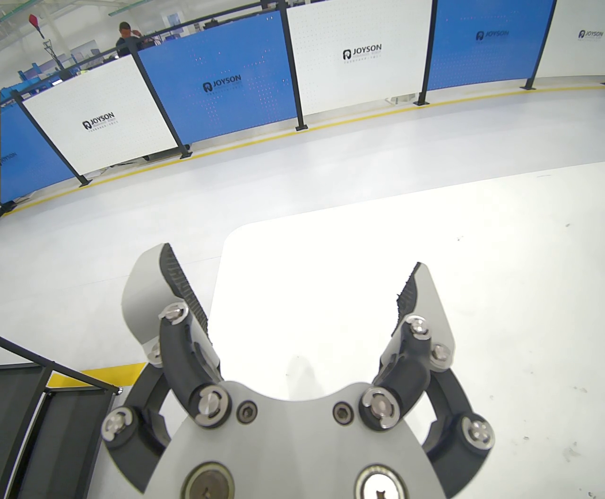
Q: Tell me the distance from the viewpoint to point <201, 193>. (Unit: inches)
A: 76.4 in
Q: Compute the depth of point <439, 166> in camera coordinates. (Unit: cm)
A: 164.7 cm
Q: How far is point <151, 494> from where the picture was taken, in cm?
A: 4.5 cm
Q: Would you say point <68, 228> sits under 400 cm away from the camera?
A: yes
